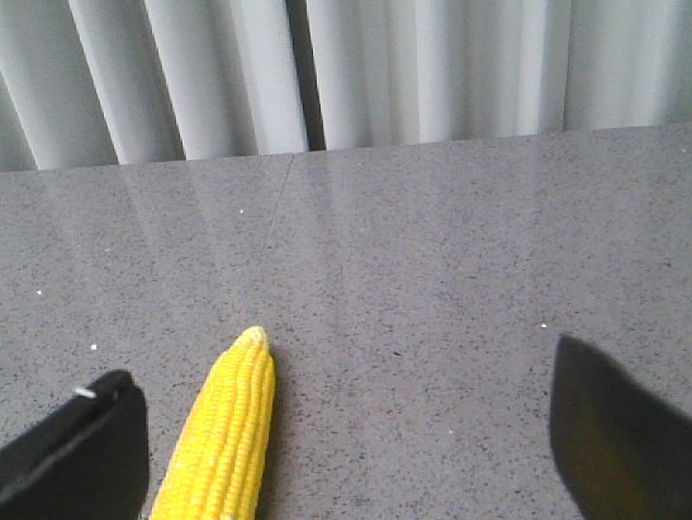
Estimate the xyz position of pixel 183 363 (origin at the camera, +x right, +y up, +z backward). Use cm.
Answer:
(-11.8, -7.5, -45.6)

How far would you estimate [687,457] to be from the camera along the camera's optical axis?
8.0 cm

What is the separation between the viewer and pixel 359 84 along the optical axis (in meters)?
0.73

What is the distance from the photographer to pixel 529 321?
455mm

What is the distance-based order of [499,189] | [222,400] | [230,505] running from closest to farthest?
1. [230,505]
2. [222,400]
3. [499,189]

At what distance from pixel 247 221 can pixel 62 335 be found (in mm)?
204

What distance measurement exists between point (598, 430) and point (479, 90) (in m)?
0.67

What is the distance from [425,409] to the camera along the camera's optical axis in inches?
15.61

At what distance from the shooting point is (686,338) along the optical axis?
0.42 m

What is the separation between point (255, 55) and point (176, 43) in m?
0.09

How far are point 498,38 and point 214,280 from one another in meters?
0.41

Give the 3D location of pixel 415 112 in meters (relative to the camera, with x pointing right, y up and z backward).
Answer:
(0.082, 0.175, -0.734)

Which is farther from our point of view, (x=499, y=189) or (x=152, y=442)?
(x=499, y=189)

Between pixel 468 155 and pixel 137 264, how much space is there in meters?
0.37

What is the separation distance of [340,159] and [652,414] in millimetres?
652

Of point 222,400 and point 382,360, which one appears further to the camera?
point 382,360

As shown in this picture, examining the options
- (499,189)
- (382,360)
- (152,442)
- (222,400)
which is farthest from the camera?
(499,189)

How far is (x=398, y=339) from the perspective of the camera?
0.45 m

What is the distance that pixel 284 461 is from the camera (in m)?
0.38

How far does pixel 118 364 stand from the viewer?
0.46m

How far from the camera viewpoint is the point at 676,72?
68.5cm

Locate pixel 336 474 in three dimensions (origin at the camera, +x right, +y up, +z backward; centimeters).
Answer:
(-0.5, -12.3, -36.3)

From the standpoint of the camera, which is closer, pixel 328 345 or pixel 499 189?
pixel 328 345
